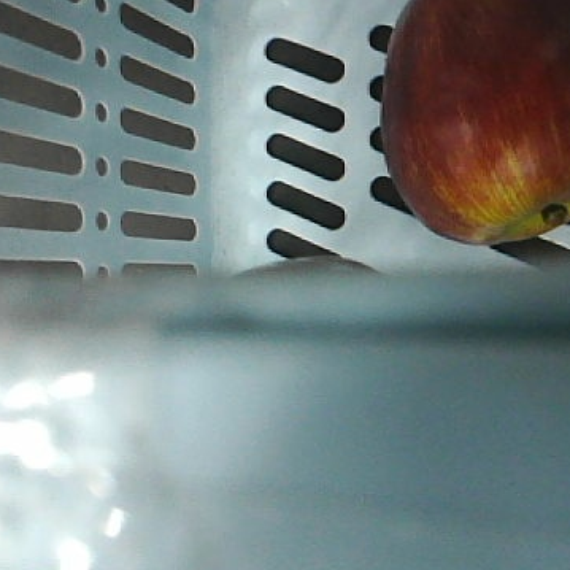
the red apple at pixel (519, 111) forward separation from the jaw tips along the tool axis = 4.3in
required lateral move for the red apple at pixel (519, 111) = right
